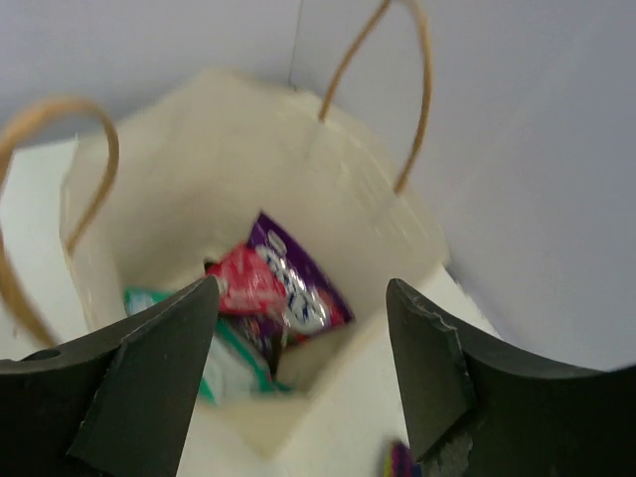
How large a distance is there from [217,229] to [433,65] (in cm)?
31.5

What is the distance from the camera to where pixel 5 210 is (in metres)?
0.457

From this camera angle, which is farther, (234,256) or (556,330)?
(556,330)

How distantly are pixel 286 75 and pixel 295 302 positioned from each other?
1.563 ft

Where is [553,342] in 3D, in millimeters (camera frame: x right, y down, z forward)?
(274, 114, 450)

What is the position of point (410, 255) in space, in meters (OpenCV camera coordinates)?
(0.060, 0.007, 0.253)

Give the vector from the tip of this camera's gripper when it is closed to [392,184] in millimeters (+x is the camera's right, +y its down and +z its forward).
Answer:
(54, -55, 101)

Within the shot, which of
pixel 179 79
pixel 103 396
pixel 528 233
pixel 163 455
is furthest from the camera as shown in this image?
pixel 179 79

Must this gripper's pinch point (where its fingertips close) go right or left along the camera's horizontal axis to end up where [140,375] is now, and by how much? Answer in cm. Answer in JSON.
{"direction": "left", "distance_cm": 3.3}

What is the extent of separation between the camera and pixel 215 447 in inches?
14.59

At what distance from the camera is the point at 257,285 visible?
356 millimetres

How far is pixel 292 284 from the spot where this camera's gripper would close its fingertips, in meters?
0.219

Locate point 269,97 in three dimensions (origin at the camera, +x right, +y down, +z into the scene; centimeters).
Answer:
(-3.3, -9.9, 26.3)

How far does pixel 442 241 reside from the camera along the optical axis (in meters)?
0.227

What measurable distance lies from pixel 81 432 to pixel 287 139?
9.65 inches

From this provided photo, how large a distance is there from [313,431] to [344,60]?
1.621ft

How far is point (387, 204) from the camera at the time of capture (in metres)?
0.259

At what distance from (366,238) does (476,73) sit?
257 millimetres

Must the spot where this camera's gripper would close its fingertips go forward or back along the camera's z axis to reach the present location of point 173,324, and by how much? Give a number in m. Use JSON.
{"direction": "back", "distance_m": 0.044}

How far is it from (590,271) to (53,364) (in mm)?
451

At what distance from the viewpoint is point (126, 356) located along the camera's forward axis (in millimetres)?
80

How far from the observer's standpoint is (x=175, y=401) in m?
0.107

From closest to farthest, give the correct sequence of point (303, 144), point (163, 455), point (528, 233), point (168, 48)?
point (163, 455), point (303, 144), point (528, 233), point (168, 48)

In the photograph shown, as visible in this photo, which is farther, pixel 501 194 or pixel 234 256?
pixel 501 194

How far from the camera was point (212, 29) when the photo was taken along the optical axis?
1.788ft

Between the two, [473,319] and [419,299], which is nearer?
[419,299]

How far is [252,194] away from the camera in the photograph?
0.338m
